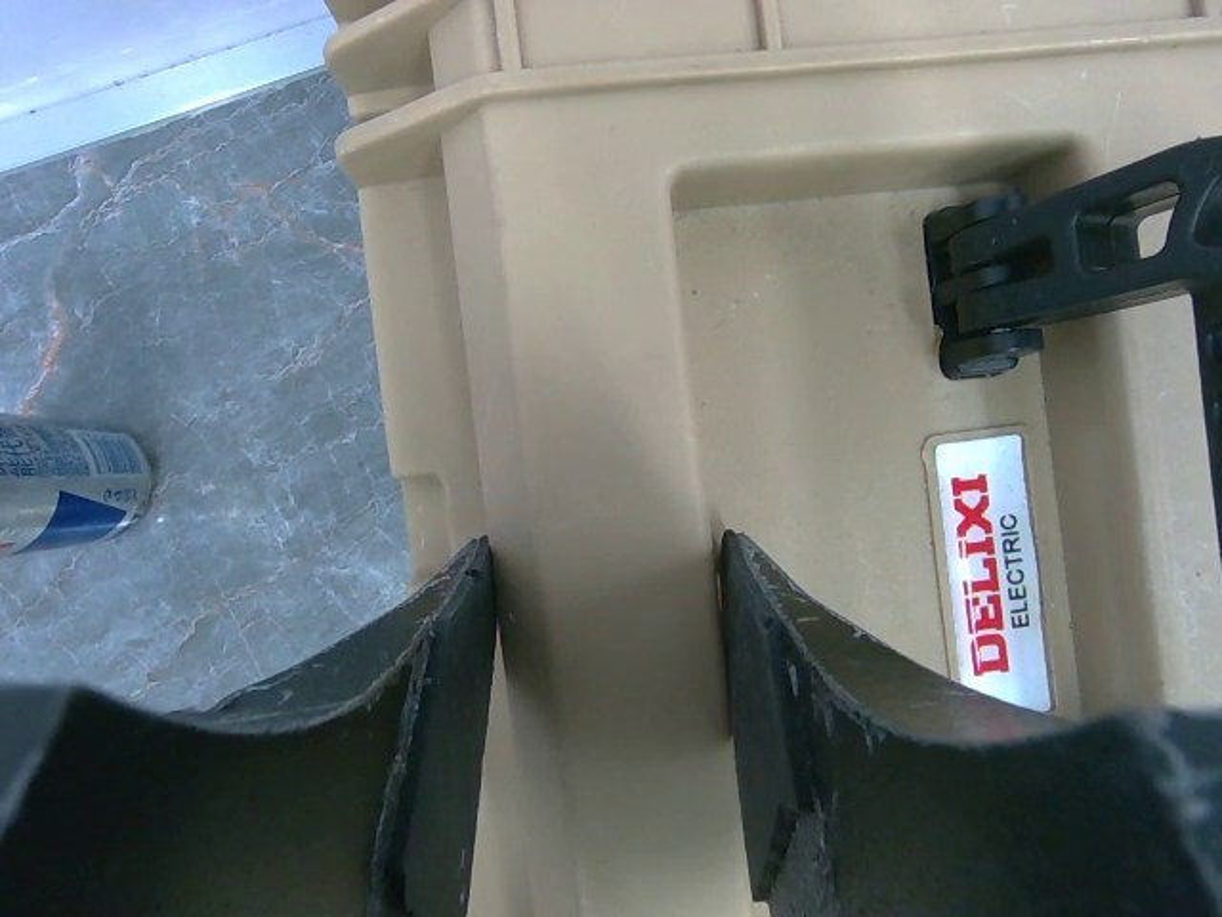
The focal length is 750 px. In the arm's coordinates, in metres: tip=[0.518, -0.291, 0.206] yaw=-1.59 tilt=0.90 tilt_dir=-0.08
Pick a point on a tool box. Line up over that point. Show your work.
Tool box: at (590, 383)
Spot straight below the gripper: (612, 559)
Offset right in the image ≈ -0.006 m
Offset up in the image ≈ 0.033 m
Image right, in the arm's axes = (cos(yaw), sin(yaw)) = (cos(-1.59), sin(-1.59)) = (-0.019, -1.000)
Image up, in the arm's axes = (-sin(yaw), cos(yaw)) = (1.000, -0.019)
Move = offset right · image right + offset up · image up = -0.006 · (-0.019, -1.000) + 0.033 · (1.000, -0.019) = (0.033, 0.005) m
Goal = tip + move = (0.518, -0.291) + (0.033, 0.005) = (0.551, -0.286) m
Distance to move = √(0.033² + 0.005²) = 0.033 m
Already lined up (within 0.02 m)? 0.033 ≥ 0.02, so no
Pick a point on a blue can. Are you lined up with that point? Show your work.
Blue can: at (67, 482)
Spot straight below the gripper: (612, 559)
Offset right in the image ≈ -0.192 m
Offset up in the image ≈ 0.016 m
Image right, in the arm's axes = (cos(yaw), sin(yaw)) = (cos(-1.59), sin(-1.59)) = (-0.019, -1.000)
Image up, in the arm's axes = (-sin(yaw), cos(yaw)) = (1.000, -0.019)
Move = offset right · image right + offset up · image up = -0.192 · (-0.019, -1.000) + 0.016 · (1.000, -0.019) = (0.020, 0.192) m
Goal = tip + move = (0.518, -0.291) + (0.020, 0.192) = (0.538, -0.099) m
Distance to move = √(0.020² + 0.192²) = 0.193 m
Lined up (within 0.02 m)? 0.193 ≥ 0.02, so no
